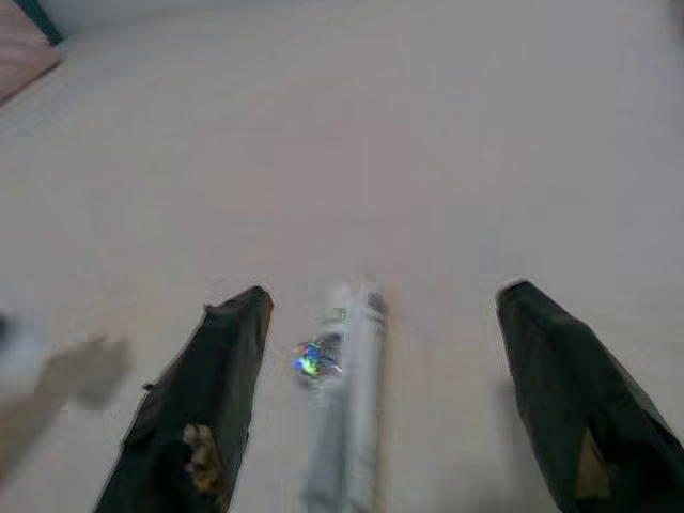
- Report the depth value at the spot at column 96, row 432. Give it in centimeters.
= 20.8
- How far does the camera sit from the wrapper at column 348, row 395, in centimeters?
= 17.5
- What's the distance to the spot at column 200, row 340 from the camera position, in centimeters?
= 7.6
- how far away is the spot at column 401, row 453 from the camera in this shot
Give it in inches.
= 6.1
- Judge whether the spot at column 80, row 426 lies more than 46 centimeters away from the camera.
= no
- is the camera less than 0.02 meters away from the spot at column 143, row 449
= no
